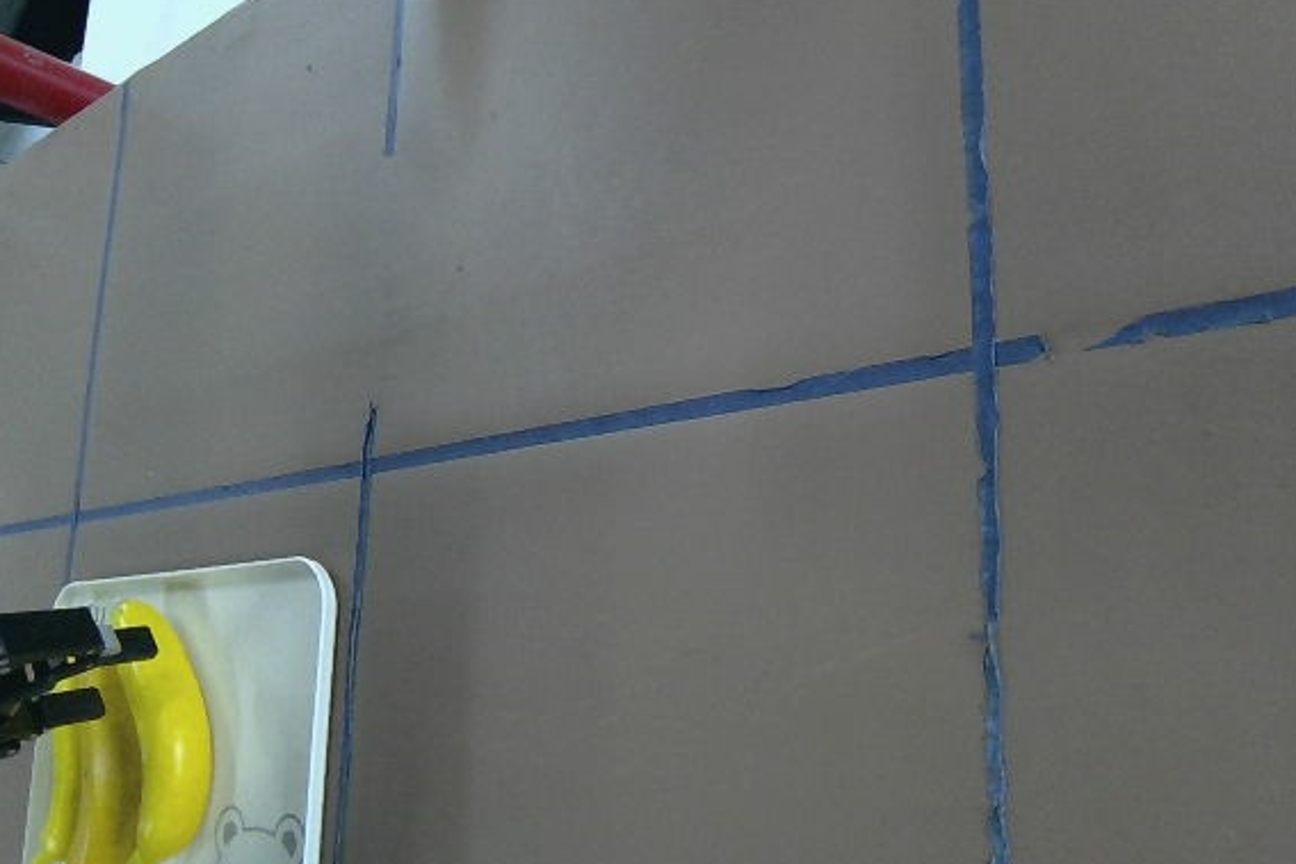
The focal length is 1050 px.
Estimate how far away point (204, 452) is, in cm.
76.9
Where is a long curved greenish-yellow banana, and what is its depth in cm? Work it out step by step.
Position in the image: (165, 696)
Edges: (159, 613), (170, 856)
Size in pixels = sqrt((170 - 159)**2 + (856 - 613)**2) = 243 px
Physical size ~ 16.9 cm
Depth = focal length * physical size / size in pixels = 1050 * 16.9 / 243 = 73.0 cm
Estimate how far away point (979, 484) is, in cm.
41.0
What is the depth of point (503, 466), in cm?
57.5
